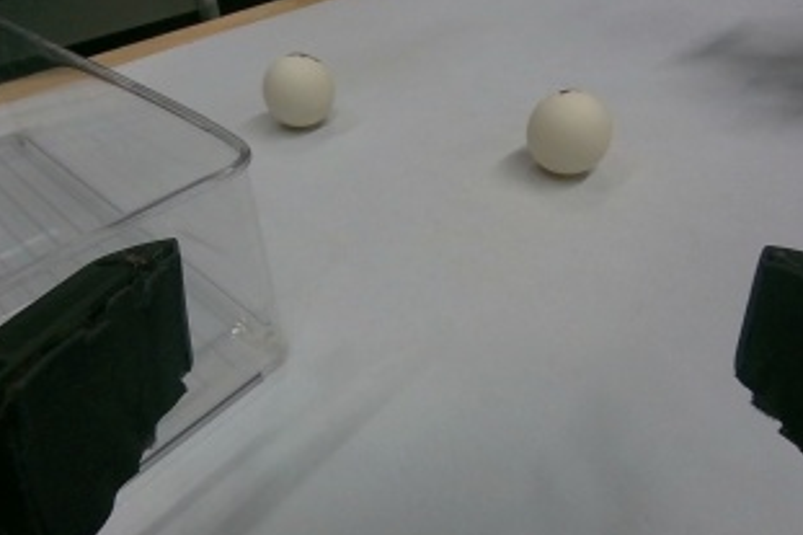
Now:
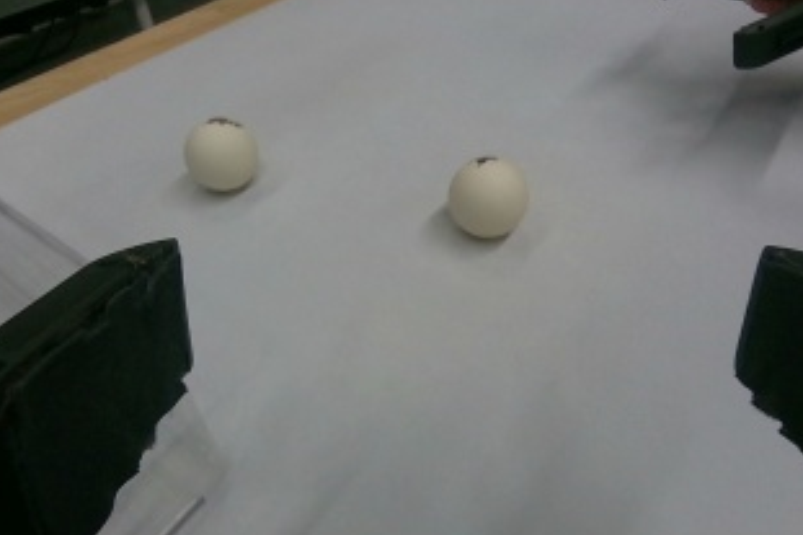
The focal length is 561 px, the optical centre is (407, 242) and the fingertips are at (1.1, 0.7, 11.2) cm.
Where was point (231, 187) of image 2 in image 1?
[307, 123]
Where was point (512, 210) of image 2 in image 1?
[594, 144]
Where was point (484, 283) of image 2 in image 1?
[560, 217]
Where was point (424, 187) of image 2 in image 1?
[499, 134]
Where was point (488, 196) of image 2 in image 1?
[570, 126]
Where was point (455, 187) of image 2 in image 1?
[536, 118]
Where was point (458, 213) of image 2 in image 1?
[536, 148]
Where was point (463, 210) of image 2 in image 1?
[542, 143]
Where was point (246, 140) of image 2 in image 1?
[325, 77]
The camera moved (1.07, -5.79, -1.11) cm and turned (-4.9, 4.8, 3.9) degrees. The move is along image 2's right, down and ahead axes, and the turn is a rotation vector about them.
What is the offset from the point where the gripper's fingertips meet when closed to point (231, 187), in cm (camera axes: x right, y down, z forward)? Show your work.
In image 1: (307, 123)
Lens distortion: small
Corrected for the turn = (307, 123) rotated by (4.9, -4.8, -3.9) degrees = (245, 78)
Shift in y = 78 − 187 = -109 px
Pixels from centre = 78 − 242 = -164 px
Depth = (focal length × move down − pixels from centre × move ahead) / shift = (561 × (-5.79) − (-164) × (-1.11)) / (-109) = (-3248.19 − 182.04) / (-109) = -3430.23 / (-109) = 31.5 cm
Right of the camera = (x − centre x) × depth / focal length = (231 − 407) × 31.5 / 561 = -9.9 cm
Down from the camera = (y − centre y) × depth / focal length = (187 − 242) × 31.5 / 561 = -3.1 cm
Offset = (right, down, depth) − fingertips = (-9.9, -3.1, 31.5) − (1.1, 0.7, 11.2) = (-11.0, -3.8, 20.3) cm
If I closed now, would that point be between the fingertips? no
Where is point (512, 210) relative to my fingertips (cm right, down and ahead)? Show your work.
In image 1: (594, 144)
Lens distortion: small
Corrected for the turn = (594, 144) rotated by (4.9, -4.8, -3.9) degrees = (538, 86)
Shift in y = 86 − 210 = -124 px
Pixels from centre = 86 − 242 = -156 px
Depth = (focal length × move down − pixels from centre × move ahead) / shift = (561 × (-5.79) − (-156) × (-1.11)) / (-124) = (-3248.19 − 173.16) / (-124) = -3421.35 / (-124) = 27.6 cm
Right of the camera = (x − centre x) × depth / focal length = (512 − 407) × 27.6 / 561 = 5.2 cm
Down from the camera = (y − centre y) × depth / focal length = (210 − 242) × 27.6 / 561 = -1.6 cm
Offset = (right, down, depth) − fingertips = (5.2, -1.6, 27.6) − (1.1, 0.7, 11.2) = (4.1, -2.3, 16.4) cm
If I closed now, would that point be between the fingertips? no
